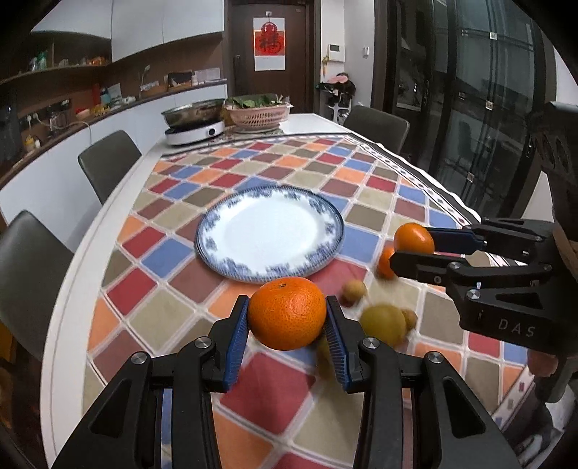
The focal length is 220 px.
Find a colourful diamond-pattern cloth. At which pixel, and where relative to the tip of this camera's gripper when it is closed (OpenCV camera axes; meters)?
(181, 314), offset (-0.120, 0.044, 0.095)

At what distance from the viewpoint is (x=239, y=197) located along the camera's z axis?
38.2cm

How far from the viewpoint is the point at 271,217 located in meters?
0.351

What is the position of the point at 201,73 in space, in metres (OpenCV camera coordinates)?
(-0.781, -1.583, 1.478)

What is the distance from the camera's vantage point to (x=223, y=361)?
66mm

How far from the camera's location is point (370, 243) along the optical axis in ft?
1.015

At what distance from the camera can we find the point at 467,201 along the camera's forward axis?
3.475 ft

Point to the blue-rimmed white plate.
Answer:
(268, 231)

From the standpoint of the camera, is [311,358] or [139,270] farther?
[139,270]

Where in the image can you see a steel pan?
[193, 121]

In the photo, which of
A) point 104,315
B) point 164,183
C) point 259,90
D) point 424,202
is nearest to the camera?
point 104,315

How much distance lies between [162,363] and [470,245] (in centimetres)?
19.0

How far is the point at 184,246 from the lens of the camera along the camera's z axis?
1.012 feet

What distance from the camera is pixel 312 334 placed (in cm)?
9.2

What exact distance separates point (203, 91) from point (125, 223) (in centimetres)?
170.8

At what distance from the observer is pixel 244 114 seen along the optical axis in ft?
2.239

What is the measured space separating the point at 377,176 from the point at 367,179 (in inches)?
1.61

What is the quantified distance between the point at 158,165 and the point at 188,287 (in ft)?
1.733

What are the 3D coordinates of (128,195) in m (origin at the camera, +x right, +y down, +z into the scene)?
(-0.400, -0.125, 0.447)

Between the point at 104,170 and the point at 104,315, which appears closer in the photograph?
the point at 104,315
